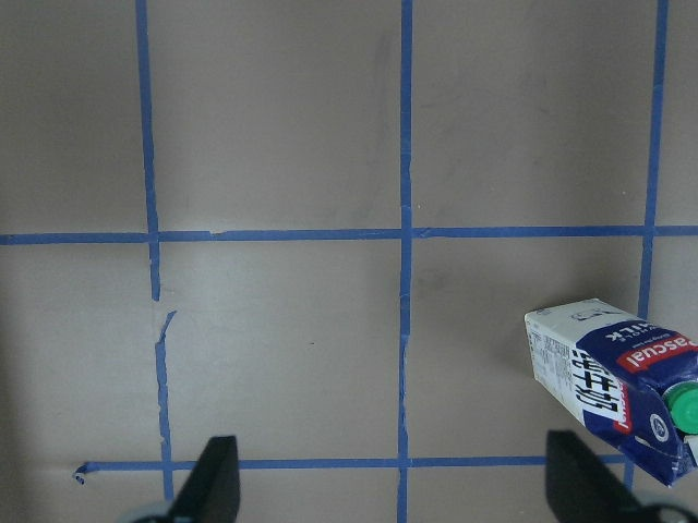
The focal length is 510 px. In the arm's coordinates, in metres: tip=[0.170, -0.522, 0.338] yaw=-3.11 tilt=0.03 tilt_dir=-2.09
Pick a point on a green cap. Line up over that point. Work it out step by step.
Green cap: pixel (682, 397)
Going straight down, the gripper lands at: (361, 294)
Gap right in the picture ≈ 0.199 m
Gap up in the picture ≈ -0.045 m
Picture right, in the arm's axes = (cos(yaw), sin(yaw)) = (cos(-3.11), sin(-3.11)) = (-1.000, -0.032)
Picture up, in the arm's axes = (-sin(yaw), cos(yaw)) = (0.032, -1.000)
Move = gap right × picture right + gap up × picture up = 0.199 × (-1.000, -0.032) + (-0.045) × (0.032, -1.000) = (-0.200, 0.039) m
Goal = tip + move = (0.170, -0.522) + (-0.200, 0.039) = (-0.030, -0.483) m
Distance to move = √((-0.200)² + 0.039²) = 0.204 m
Lined up before the move (within 0.02 m)? 0.204 ≥ 0.02, so no
